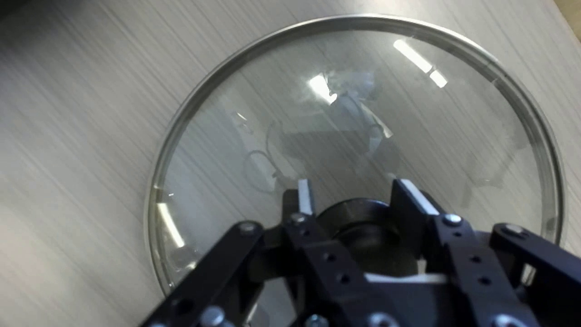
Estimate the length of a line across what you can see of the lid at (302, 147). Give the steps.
True span ≈ 23.1 cm
Edge pixels: (154, 167), (542, 117)
Apparent span = √((542 - 154)² + (167 - 117)²) = 391 px
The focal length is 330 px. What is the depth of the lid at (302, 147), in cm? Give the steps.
Distance = focal length × true span / apparent span = 330 × 23.1 / 391 = 19.5 cm
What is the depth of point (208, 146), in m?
0.199
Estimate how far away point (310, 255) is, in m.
0.100
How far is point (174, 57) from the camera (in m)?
0.189
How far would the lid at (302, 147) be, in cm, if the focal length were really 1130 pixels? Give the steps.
Distance = focal length × true span / apparent span = 1130 × 23.1 / 391 = 66.8 cm
